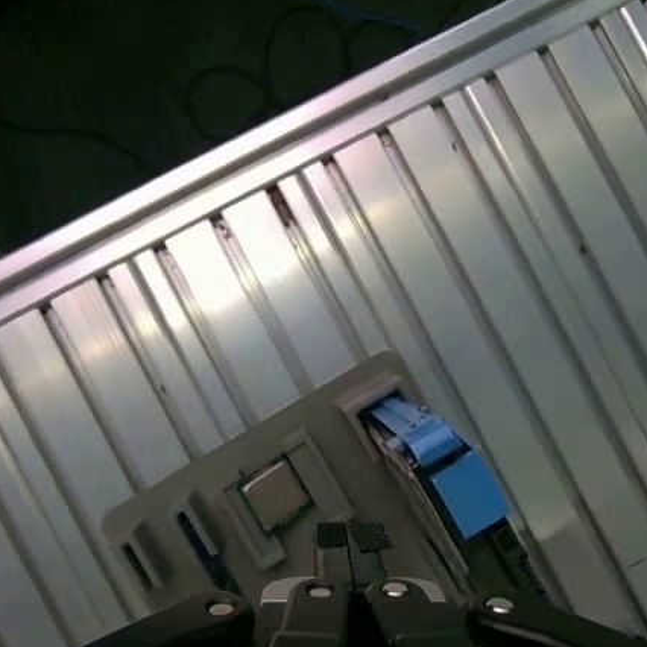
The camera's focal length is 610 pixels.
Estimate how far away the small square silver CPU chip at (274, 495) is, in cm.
35.3
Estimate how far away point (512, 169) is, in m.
0.390
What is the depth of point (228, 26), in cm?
122.2
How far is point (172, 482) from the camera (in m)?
0.364
